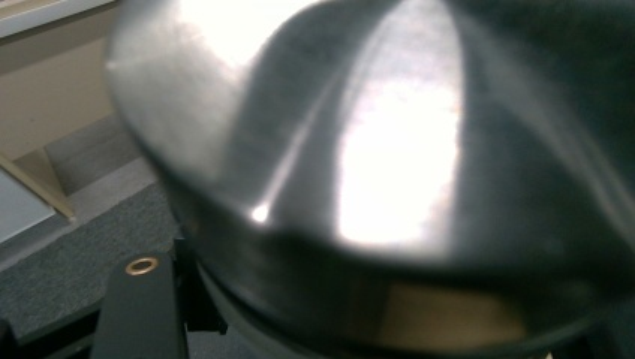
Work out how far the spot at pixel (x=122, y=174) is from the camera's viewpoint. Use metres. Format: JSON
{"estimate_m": 1.734}

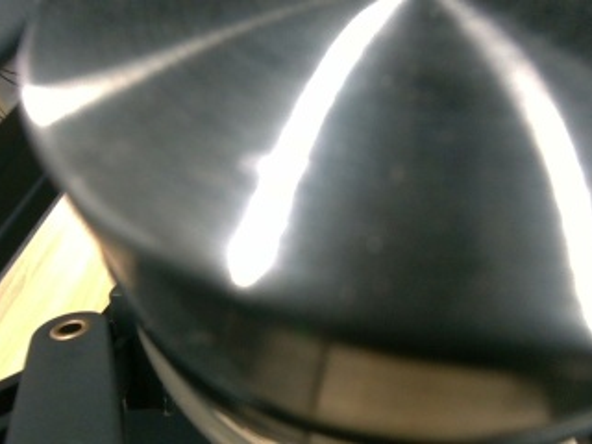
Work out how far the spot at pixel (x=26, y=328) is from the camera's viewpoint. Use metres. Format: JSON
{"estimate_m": 0.381}

